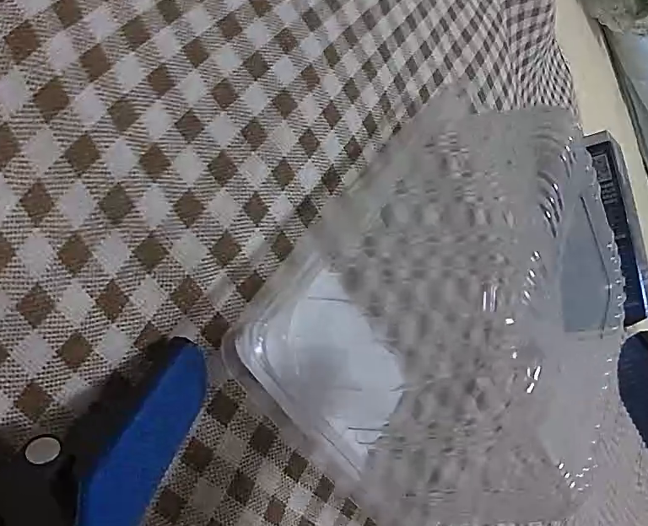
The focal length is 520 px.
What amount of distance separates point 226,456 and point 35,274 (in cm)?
6.6

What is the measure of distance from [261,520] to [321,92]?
130 mm

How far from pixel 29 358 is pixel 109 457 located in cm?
3.2

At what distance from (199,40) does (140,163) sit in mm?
39

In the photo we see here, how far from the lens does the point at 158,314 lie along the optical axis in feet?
0.381

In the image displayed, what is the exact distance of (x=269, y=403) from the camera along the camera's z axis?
0.136 m

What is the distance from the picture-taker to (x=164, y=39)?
4.73 inches

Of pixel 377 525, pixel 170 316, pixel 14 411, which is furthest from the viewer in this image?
pixel 377 525

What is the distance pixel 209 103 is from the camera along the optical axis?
0.130 m

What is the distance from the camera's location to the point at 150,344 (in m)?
0.114

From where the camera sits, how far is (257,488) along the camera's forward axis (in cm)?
13.4

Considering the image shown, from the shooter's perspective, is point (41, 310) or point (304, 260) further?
point (304, 260)

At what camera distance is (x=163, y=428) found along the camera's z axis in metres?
0.096

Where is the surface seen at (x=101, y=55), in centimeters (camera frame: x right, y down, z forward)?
(-5.4, -4.6, 10.7)

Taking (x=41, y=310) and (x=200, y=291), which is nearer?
(x=41, y=310)

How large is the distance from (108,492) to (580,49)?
2.363 ft

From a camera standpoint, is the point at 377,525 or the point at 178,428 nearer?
the point at 178,428

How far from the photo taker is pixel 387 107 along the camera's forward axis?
7.16 inches

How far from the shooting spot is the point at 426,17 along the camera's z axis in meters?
0.205

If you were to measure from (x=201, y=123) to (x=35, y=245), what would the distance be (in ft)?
0.175

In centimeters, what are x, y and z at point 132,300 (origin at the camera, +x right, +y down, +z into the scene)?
(-4.3, 0.9, 11.1)

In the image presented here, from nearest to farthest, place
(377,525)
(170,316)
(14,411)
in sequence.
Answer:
(14,411)
(170,316)
(377,525)

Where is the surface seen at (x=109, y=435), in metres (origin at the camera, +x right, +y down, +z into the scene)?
(-0.037, 0.030, 0.081)
